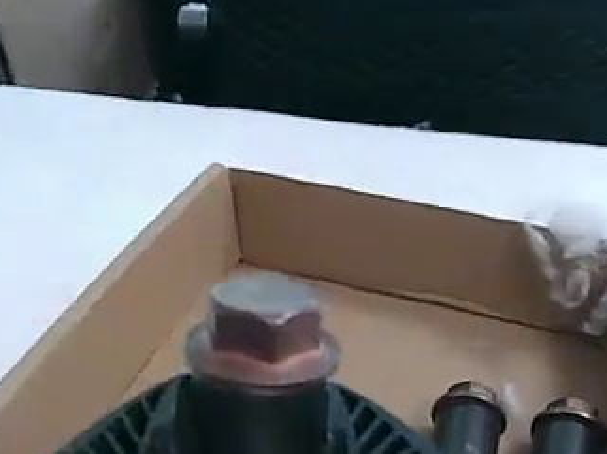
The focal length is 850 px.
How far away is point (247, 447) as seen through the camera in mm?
116

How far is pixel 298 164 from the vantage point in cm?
45.4

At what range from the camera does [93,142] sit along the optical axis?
48.2 centimetres

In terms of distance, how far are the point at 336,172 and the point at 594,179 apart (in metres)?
0.13

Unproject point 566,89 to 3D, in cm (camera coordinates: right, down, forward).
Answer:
(21.3, -11.1, 70.9)

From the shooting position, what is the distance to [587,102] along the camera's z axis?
27.98 inches

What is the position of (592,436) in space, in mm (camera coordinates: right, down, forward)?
(89, 65, 261)

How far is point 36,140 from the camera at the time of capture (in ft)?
1.59

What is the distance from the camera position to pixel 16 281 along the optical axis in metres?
0.35

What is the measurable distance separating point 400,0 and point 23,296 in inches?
18.12

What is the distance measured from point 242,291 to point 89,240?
0.28 m

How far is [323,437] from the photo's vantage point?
0.398ft

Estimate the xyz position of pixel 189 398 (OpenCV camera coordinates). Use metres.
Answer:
(-0.017, 0.025, 0.122)

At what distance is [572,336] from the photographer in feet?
1.08

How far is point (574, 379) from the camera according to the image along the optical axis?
0.31 m

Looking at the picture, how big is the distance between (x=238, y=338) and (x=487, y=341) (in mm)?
226
